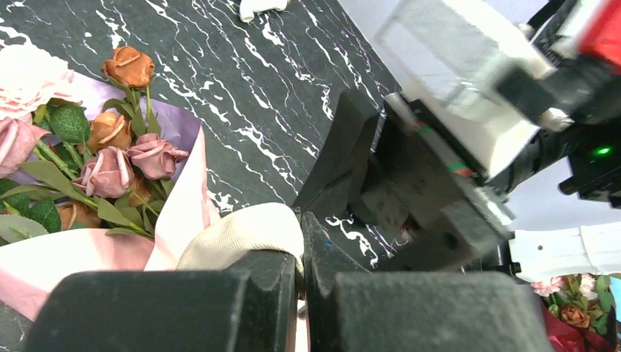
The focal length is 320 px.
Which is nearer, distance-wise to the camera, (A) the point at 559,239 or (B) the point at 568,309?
(A) the point at 559,239

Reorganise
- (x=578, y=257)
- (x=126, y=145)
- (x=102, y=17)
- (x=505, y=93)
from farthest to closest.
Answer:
1. (x=578, y=257)
2. (x=102, y=17)
3. (x=126, y=145)
4. (x=505, y=93)

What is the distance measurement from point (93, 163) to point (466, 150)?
24.5 cm

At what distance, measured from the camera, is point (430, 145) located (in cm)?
13.8

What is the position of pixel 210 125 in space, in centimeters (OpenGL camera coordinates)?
(-11.7, 6.7, -39.2)

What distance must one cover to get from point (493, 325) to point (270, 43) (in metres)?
0.524

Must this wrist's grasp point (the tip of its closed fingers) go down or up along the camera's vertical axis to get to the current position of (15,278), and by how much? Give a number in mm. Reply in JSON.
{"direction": "down", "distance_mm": 46}

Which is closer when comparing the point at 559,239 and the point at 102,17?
the point at 102,17

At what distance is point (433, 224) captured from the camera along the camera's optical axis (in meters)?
0.135

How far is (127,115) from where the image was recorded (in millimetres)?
318

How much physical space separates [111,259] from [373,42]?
63.2 cm

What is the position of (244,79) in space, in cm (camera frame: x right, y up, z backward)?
(-8.4, 14.0, -44.6)

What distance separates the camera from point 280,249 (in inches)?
3.73

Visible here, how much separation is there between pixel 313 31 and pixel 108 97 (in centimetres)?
37.9

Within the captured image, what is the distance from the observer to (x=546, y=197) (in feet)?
2.262

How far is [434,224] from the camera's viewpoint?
13.5 centimetres

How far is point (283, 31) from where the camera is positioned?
1.717 ft

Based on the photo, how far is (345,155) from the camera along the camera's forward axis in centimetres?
16.4

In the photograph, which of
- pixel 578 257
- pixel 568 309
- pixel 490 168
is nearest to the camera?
pixel 490 168

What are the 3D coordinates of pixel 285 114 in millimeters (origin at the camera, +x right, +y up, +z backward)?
(-29, 95, -470)

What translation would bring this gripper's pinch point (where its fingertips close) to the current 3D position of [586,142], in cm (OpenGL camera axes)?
(16.7, 3.9, -3.3)

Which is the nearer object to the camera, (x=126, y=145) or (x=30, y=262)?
(x=30, y=262)

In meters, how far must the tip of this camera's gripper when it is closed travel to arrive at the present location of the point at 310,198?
0.038

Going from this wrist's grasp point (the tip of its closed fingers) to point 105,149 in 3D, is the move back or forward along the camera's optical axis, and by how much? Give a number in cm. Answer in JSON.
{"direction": "forward", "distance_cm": 9.1}

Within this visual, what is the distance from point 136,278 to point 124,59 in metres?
0.336

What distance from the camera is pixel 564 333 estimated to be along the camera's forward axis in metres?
0.726

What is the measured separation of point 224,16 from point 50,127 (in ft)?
0.942
